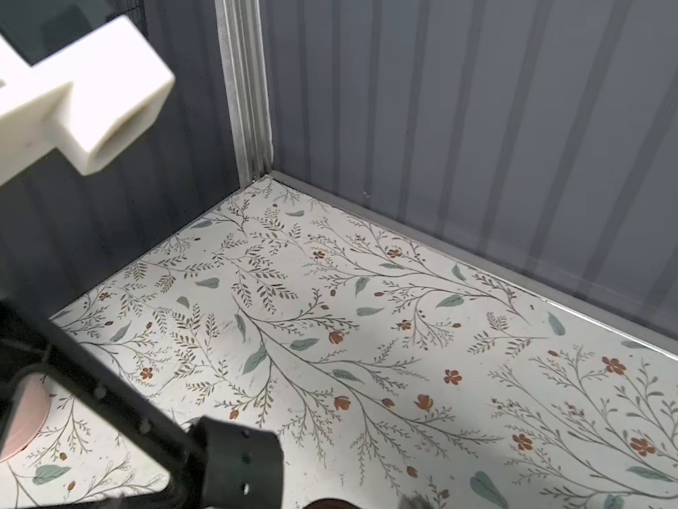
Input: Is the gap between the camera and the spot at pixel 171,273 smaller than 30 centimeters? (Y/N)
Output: N
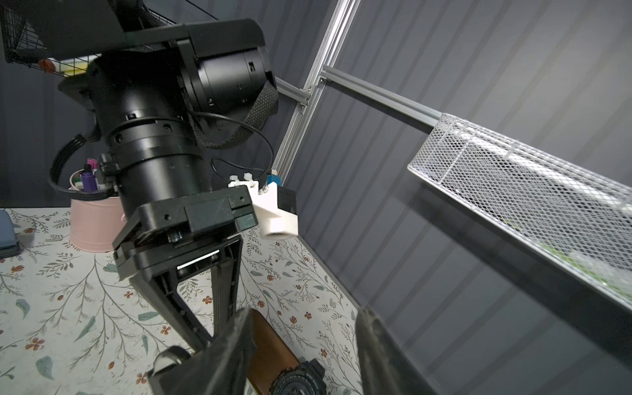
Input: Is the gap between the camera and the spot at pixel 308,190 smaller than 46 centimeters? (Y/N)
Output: N
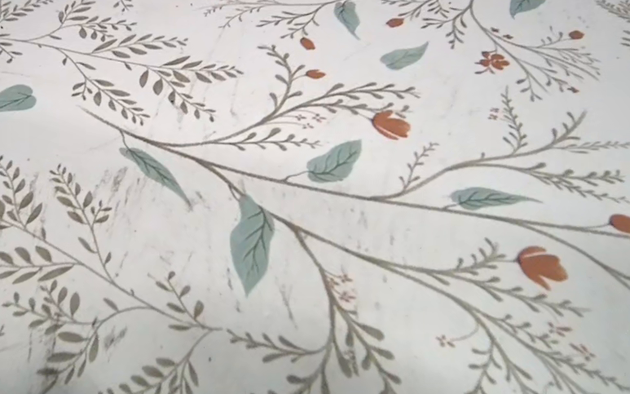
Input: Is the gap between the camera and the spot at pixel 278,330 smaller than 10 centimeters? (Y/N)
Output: N
